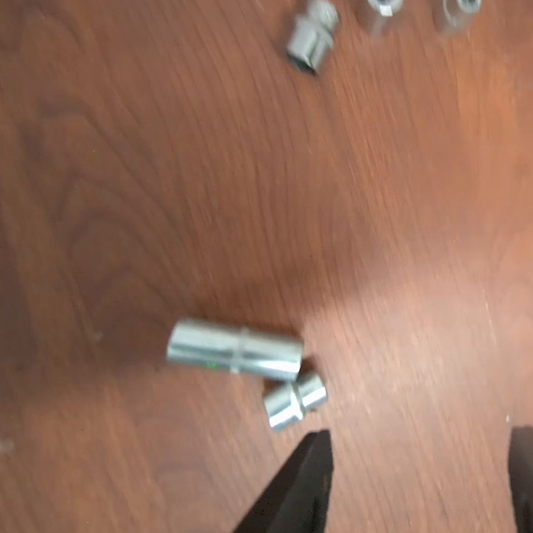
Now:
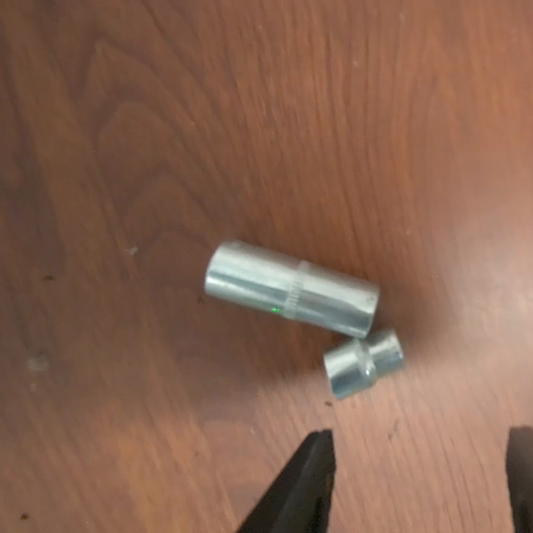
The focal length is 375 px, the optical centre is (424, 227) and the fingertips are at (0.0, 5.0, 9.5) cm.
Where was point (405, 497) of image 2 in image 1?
[336, 513]
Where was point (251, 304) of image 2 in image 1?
[203, 366]
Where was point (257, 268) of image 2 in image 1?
[208, 336]
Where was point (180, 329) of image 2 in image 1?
[138, 396]
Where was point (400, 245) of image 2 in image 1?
[318, 307]
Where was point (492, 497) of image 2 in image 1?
[407, 501]
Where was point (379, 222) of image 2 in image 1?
[301, 291]
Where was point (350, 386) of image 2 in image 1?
[286, 422]
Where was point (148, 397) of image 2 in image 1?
[108, 460]
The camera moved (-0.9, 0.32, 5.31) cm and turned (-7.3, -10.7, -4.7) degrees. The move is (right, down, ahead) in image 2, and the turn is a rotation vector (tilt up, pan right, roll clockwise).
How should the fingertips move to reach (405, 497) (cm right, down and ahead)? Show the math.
Match in image 1: (336, 513)
Lens distortion: small
With the camera's turn undone = (336, 513) rotated by (7.3, 10.7, 4.7) degrees = (393, 433)
Parallax in y = 433 - 497 = -64 px
Pixels from centre = 433 - 227 = 206 px
Depth = (focal length * move down - pixels from centre * move ahead) / parallax = (375 * 0.32 - 206 * 5.31) / (-64) = (120 - 1093.86) / (-64) = -973.86 / (-64) = 15.2 cm
Right of the camera ≈ -0.8 cm
Down from the camera ≈ 10.2 cm
Offset = (right, down, depth) - fingertips = (-0.8, 10.2, 15.2) - (0.0, 5.0, 9.5) = (-0.8, 5.2, 5.7) cm
Would closing now pinch that exact spot? no
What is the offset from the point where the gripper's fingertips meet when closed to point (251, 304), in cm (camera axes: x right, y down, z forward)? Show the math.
Match in image 1: (203, 366)
Lens distortion: small
With the camera's turn undone = (203, 366) rotated by (7.3, 10.7, 4.7) degrees = (287, 291)
Parallax in x = 287 - 251 = 36 px
Pixels from centre = 287 - 424 = -137 px
Depth = (focal length * move right - pixels from centre * move ahead) / parallax = (375 * (-0.9) - (-137) * 5.31) / 36 = (-337.5 - (-727.47)) / 36 = 389.97 / 36 = 10.8 cm
Right of the camera = (x - centre x) * depth / focal length = (251 - 424) * 10.8 / 375 = -5.0 cm
Down from the camera = (y - centre y) * depth / focal length = (304 - 227) * 10.8 / 375 = 2.2 cm
Offset = (right, down, depth) - fingertips = (-5.0, 2.2, 10.8) - (0.0, 5.0, 9.5) = (-5.0, -2.8, 1.3) cm
Would closing now pinch that exact spot? no
